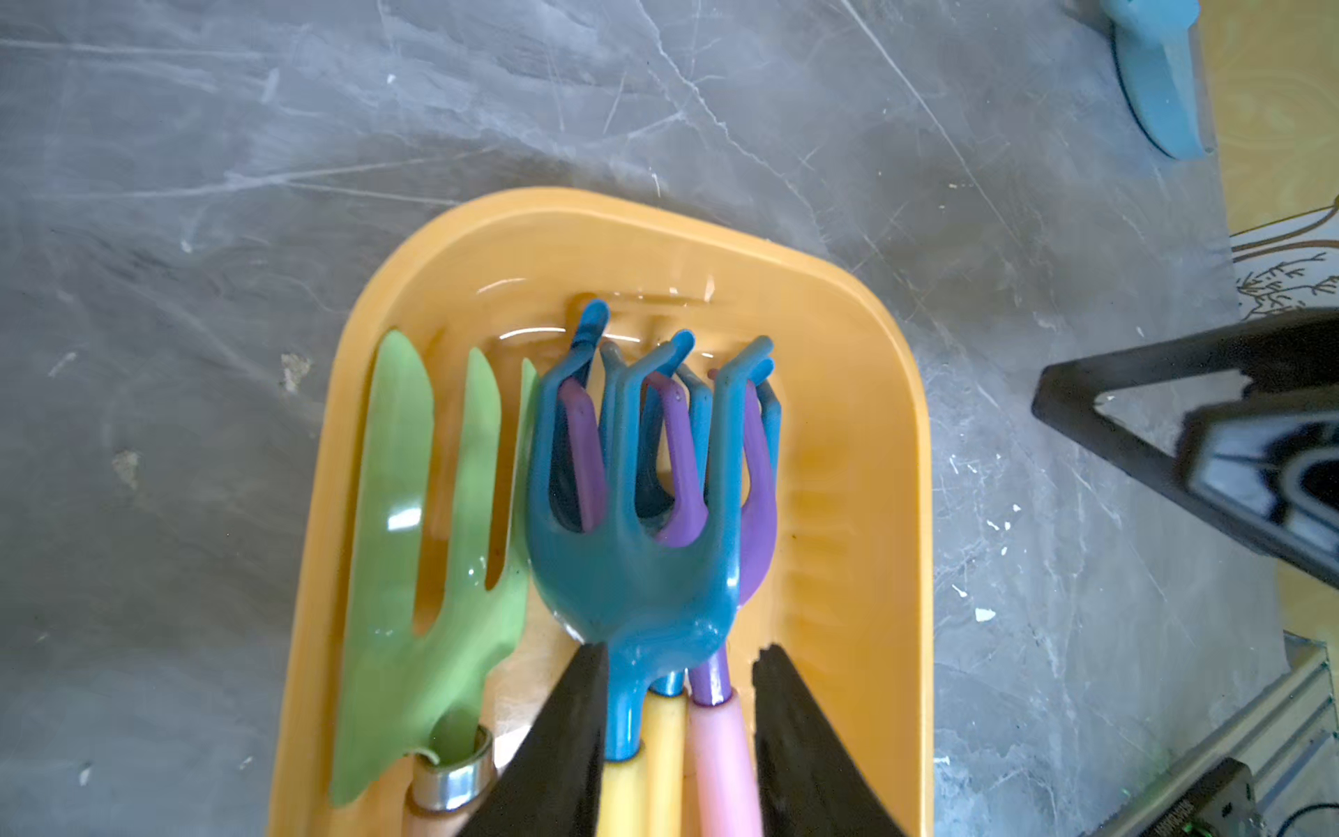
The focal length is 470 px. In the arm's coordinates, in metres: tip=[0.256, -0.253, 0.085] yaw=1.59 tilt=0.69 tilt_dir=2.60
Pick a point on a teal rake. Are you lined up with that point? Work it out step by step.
Teal rake: pixel (637, 572)
Where the gripper would land if it went straight down: (637, 632)
Offset right in the image: about 0.002 m
Offset up in the image: about 0.012 m
Image right, in the arm's axes = (cos(yaw), sin(yaw)) = (cos(1.59), sin(1.59)) = (-0.019, 1.000)
Image up, in the arm's axes = (-sin(yaw), cos(yaw)) = (-1.000, -0.019)
Move = offset right * image right + offset up * image up = 0.002 * (-0.019, 1.000) + 0.012 * (-1.000, -0.019) = (-0.012, 0.002) m
Goal = tip + move = (0.256, -0.253) + (-0.012, 0.002) = (0.244, -0.251) m
Distance to move = sqrt((-0.012)^2 + 0.002^2) = 0.012 m
Lined up (within 0.02 m)? 0.012 < 0.02, so yes
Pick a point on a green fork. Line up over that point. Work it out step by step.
Green fork: pixel (405, 552)
Where the gripper would land if it went straight down: (637, 632)
Offset right in the image: about -0.052 m
Offset up in the image: about 0.021 m
Image right, in the arm's axes = (cos(yaw), sin(yaw)) = (cos(1.59), sin(1.59)) = (-0.019, 1.000)
Image up, in the arm's axes = (-sin(yaw), cos(yaw)) = (-1.000, -0.019)
Move = offset right * image right + offset up * image up = -0.052 * (-0.019, 1.000) + 0.021 * (-1.000, -0.019) = (-0.020, -0.052) m
Goal = tip + move = (0.256, -0.253) + (-0.020, -0.052) = (0.236, -0.305) m
Distance to move = sqrt((-0.020)^2 + (-0.052)^2) = 0.056 m
Lined up before moving (within 0.02 m)? 0.056 >= 0.02, so no
